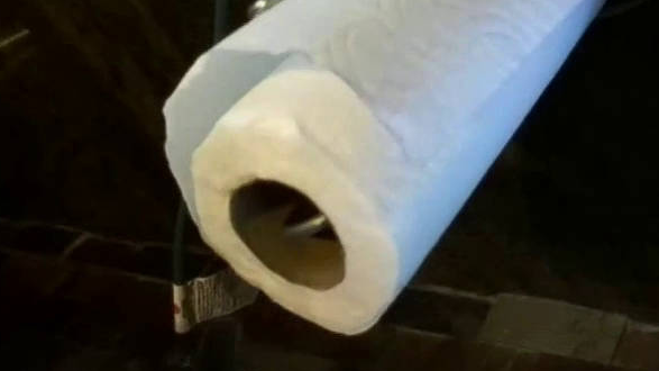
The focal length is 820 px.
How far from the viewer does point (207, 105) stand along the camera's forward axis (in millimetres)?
252

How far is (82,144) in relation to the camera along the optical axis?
33.43 inches

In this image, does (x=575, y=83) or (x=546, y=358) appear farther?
(x=546, y=358)

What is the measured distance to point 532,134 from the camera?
559 mm

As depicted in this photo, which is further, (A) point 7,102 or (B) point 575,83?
(A) point 7,102

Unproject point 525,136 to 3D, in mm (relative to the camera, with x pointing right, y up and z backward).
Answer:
(131, 32, -563)

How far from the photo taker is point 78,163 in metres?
0.880

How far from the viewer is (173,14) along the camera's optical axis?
0.663 m

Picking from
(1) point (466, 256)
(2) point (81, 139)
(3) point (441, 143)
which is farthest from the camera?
(2) point (81, 139)

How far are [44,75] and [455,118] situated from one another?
25.91 inches

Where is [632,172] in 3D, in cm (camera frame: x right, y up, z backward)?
(19.4, 0.8, -53.8)

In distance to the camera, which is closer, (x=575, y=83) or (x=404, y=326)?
(x=575, y=83)

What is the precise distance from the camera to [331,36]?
0.230 m

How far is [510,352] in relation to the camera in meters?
0.622

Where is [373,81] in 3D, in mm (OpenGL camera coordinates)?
(12, 27, -224)

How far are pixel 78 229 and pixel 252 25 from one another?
2.543 ft

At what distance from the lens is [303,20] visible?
239 millimetres

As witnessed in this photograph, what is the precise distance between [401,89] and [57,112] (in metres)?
0.679

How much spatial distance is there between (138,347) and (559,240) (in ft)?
1.290

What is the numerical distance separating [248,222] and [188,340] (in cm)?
49.9

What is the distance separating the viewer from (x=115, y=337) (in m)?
0.775

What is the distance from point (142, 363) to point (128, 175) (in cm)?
20.7

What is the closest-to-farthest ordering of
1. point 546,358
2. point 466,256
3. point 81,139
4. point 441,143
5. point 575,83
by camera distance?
1. point 441,143
2. point 575,83
3. point 546,358
4. point 466,256
5. point 81,139
